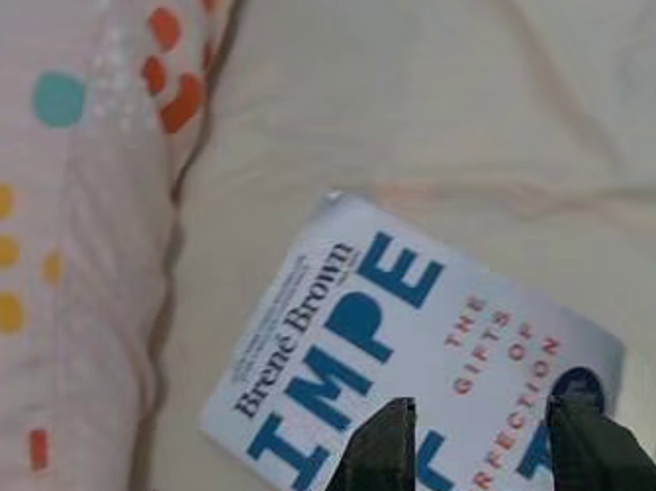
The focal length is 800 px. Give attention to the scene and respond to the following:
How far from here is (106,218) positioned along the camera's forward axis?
39.5cm

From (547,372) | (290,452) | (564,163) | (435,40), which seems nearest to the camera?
(547,372)

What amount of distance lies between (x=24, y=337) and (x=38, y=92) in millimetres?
120

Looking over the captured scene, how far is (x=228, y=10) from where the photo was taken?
21.22 inches

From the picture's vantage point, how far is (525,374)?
1.117 feet

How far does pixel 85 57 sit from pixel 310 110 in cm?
14.6

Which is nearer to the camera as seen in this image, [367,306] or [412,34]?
[367,306]

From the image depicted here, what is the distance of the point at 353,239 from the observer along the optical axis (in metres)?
0.412

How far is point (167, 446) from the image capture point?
41.5 cm

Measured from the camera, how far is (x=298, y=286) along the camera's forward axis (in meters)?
0.415

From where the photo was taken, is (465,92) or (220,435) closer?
(220,435)

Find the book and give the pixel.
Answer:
(423, 401)

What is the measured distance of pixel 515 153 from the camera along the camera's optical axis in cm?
45.0

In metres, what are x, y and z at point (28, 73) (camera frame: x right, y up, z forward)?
(-0.141, 0.080, 0.400)

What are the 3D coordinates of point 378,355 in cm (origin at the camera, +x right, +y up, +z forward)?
(2.5, -5.4, 38.3)

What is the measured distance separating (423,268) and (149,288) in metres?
0.141

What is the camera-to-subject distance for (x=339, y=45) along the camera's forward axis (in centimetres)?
53.6

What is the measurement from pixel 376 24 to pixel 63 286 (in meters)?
0.280
